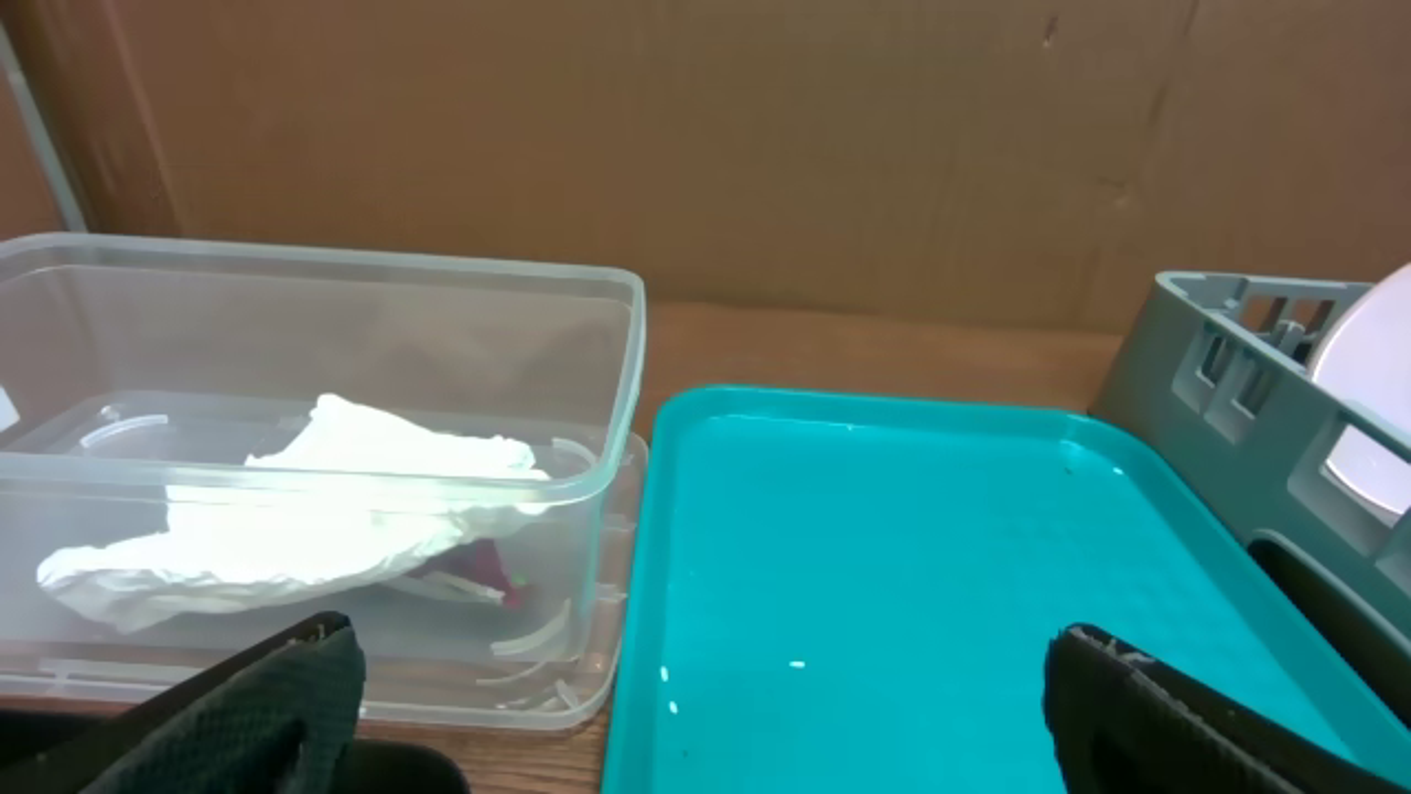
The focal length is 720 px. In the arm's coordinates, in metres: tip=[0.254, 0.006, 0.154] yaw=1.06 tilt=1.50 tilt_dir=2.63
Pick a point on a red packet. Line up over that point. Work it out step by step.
Red packet: at (475, 578)
Spot straight below the gripper: below the picture
Error right in the picture ≈ -0.072 m
Error up in the picture ≈ 0.121 m
Picture right, in the arm's axes = (cos(yaw), sin(yaw)) = (cos(1.06), sin(1.06)) = (0.489, 0.872)
Picture up, in the arm's axes = (-sin(yaw), cos(yaw)) = (-0.872, 0.489)
Move = error right × picture right + error up × picture up = -0.072 × (0.489, 0.872) + 0.121 × (-0.872, 0.489) = (-0.141, -0.004) m
Target = tip + move = (0.254, 0.006) + (-0.141, -0.004) = (0.113, 0.002) m
Length of the move = √((-0.141)² + (-0.004)²) = 0.141 m
Lined up before the move (within 0.02 m)? 0.141 ≥ 0.02, so no
